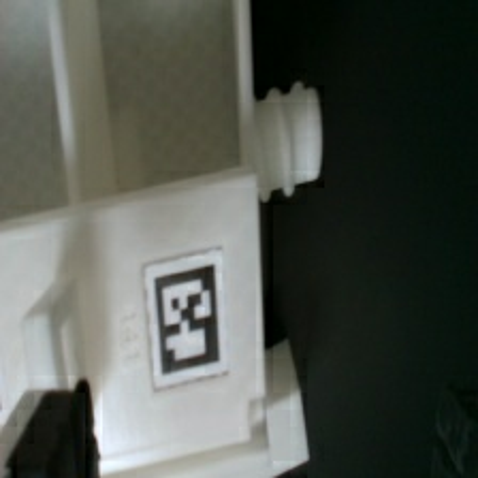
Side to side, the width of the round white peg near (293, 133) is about 2.5 cm.
